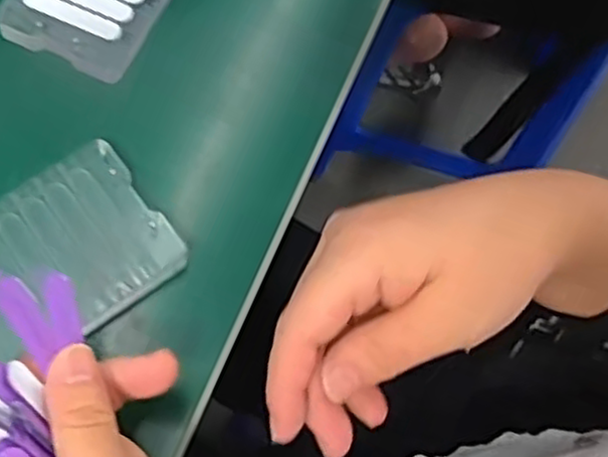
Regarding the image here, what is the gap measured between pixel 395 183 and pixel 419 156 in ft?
0.271

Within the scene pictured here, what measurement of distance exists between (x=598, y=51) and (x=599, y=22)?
0.048 meters

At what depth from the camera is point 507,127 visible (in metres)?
0.828

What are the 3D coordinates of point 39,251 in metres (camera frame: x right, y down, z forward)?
(-0.109, 0.010, 0.282)

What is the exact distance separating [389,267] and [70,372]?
117 mm

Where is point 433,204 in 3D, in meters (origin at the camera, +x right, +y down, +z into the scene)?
(0.045, -0.009, 0.279)

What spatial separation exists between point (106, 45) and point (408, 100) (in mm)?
794

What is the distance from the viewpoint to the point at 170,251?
289 millimetres

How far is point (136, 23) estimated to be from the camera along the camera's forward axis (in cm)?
32.7

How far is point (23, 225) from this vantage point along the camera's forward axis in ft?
0.930

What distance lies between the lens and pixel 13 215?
0.283 metres

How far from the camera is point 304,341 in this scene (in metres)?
0.270

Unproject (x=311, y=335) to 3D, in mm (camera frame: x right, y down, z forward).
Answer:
(1, 39, 270)

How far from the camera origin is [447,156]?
98.8cm

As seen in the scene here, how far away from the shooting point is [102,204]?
0.293m

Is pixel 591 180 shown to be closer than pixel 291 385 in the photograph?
No

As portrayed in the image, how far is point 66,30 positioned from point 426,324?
0.671ft

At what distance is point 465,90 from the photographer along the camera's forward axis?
111.9 centimetres

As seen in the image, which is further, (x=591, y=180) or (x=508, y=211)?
(x=591, y=180)
